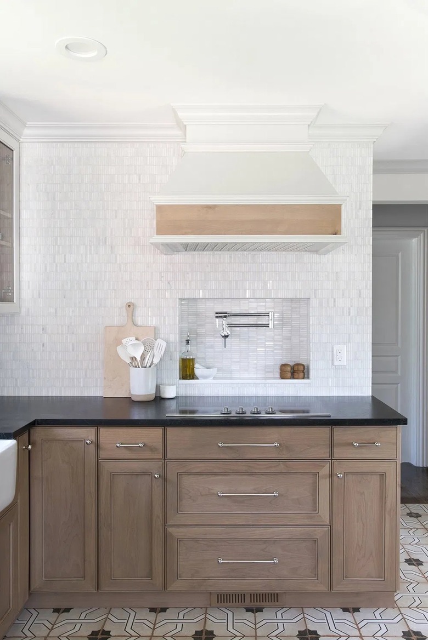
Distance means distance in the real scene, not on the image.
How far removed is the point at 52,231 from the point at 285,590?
2277mm

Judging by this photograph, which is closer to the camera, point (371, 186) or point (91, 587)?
point (91, 587)

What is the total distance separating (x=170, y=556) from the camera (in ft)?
7.89

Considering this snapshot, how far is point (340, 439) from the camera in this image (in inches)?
94.7

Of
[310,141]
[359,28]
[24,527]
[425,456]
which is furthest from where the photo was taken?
[425,456]

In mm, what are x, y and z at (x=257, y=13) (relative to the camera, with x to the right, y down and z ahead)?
(150, -1064, 1788)

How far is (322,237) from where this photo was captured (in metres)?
2.54

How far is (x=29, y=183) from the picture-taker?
3.00 meters

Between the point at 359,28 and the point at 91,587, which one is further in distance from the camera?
the point at 91,587

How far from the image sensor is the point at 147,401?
2.84m

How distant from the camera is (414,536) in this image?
10.6ft

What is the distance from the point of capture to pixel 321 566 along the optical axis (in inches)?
95.0

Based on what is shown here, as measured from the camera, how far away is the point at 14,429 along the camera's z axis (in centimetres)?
220

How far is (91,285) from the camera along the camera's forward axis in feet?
9.88

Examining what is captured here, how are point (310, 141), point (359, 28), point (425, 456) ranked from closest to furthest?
point (359, 28) < point (310, 141) < point (425, 456)

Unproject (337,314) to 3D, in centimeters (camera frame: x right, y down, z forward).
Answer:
(72, -3, 302)

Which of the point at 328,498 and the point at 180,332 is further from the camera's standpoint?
the point at 180,332

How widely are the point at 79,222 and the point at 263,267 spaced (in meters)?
1.10

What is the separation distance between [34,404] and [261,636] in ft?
5.21

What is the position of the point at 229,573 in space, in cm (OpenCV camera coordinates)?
(7, 119, 242)

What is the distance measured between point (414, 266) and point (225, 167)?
2566 mm

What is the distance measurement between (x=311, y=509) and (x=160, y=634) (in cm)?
87

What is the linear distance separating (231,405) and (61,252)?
52.5 inches
